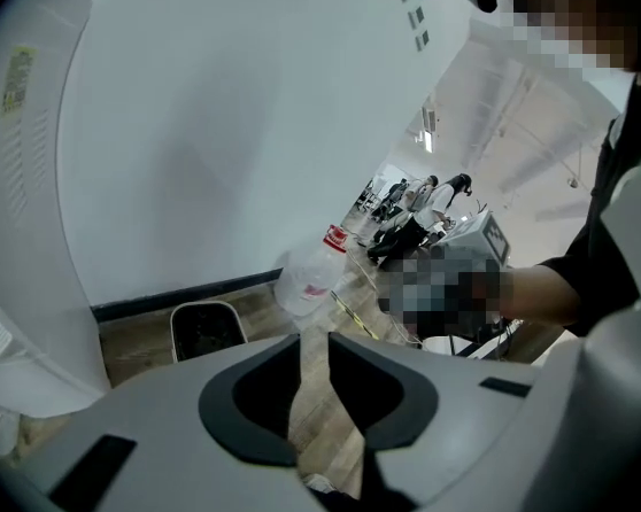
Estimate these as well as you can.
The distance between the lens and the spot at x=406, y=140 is 162.3 inches.
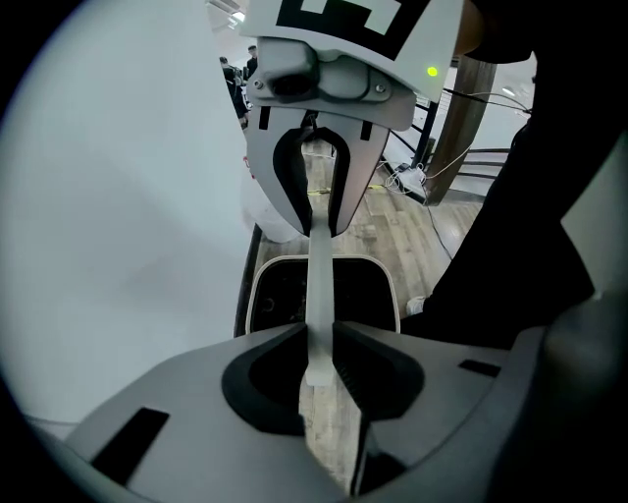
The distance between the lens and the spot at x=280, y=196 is 4.4 inches.
